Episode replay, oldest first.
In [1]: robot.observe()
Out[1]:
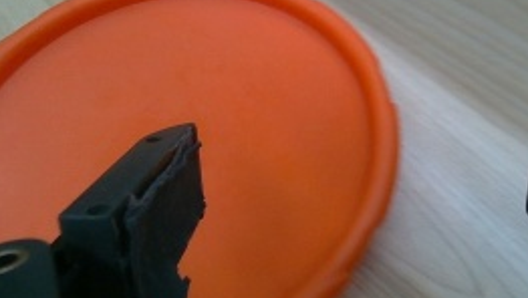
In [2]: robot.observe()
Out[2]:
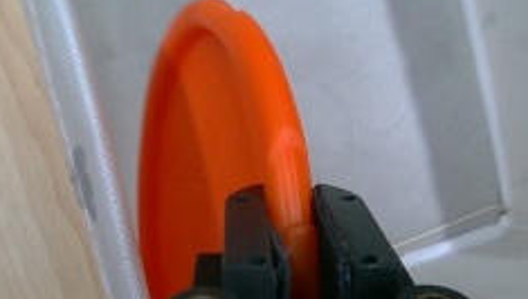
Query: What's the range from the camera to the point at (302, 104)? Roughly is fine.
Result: 32 centimetres
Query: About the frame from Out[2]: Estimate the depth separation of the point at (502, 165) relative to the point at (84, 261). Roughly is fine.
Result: 7 centimetres
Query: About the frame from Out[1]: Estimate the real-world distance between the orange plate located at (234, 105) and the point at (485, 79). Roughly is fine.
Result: 10 centimetres
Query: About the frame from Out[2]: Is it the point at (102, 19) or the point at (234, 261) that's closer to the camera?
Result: the point at (234, 261)
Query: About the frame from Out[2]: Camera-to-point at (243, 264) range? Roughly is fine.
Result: 8 centimetres
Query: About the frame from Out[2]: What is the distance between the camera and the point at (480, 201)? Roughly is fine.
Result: 35 centimetres
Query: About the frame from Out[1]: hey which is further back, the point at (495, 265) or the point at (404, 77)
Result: the point at (404, 77)
